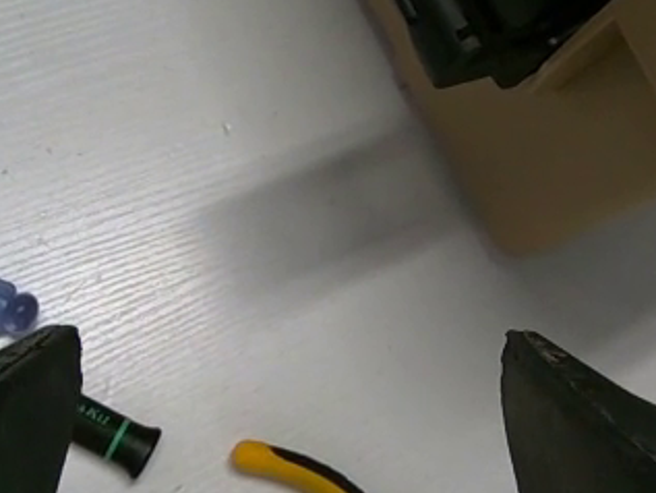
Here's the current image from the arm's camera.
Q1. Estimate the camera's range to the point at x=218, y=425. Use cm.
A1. It's 30.8 centimeters away.

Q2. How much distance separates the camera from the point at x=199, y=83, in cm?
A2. Roughly 34.7 centimeters.

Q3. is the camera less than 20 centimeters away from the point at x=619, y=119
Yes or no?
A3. No.

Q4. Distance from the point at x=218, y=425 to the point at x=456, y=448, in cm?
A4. Roughly 10.0 centimeters in a straight line.

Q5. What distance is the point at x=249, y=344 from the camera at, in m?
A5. Roughly 0.322 meters.

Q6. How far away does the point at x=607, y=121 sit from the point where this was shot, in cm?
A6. 26.8 centimeters.

